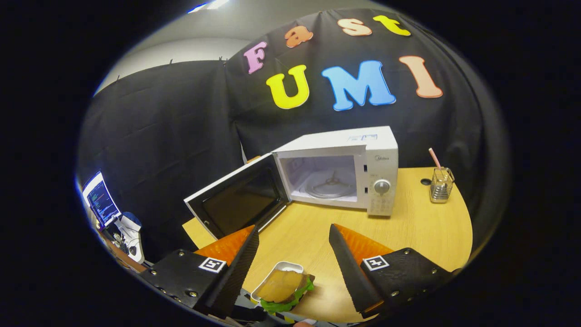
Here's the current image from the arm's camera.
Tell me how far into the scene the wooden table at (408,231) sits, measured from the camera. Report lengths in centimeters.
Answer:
27.7
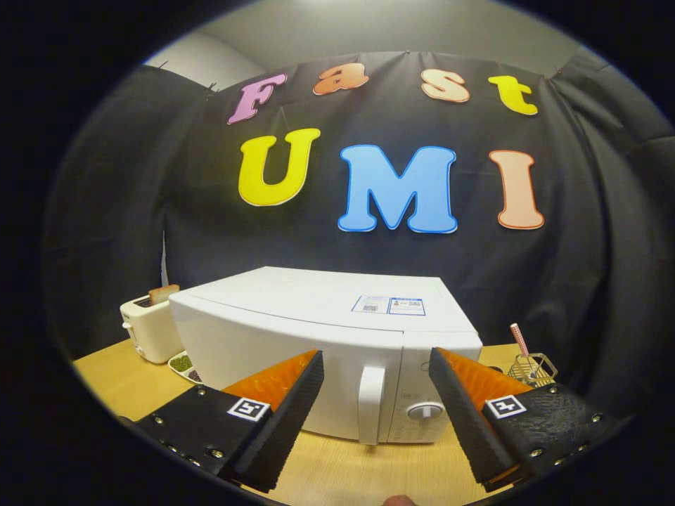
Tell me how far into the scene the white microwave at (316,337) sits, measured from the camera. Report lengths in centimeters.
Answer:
18.3
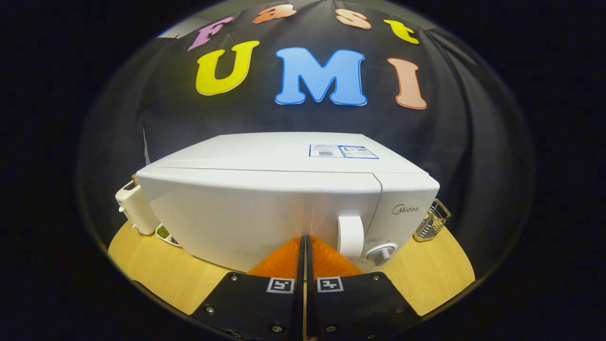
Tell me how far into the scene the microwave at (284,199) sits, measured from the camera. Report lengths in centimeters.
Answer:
11.8
